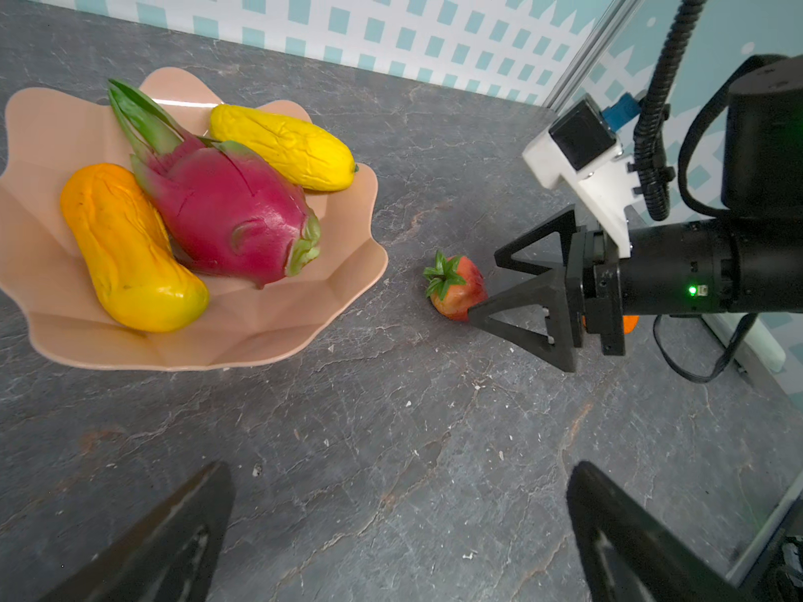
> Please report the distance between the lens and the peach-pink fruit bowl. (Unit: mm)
213
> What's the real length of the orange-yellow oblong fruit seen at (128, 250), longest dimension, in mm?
109
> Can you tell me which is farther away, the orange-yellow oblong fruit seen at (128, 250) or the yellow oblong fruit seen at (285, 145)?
yellow oblong fruit
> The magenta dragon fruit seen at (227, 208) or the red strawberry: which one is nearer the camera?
magenta dragon fruit
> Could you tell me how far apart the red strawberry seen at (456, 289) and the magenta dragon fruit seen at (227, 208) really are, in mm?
189
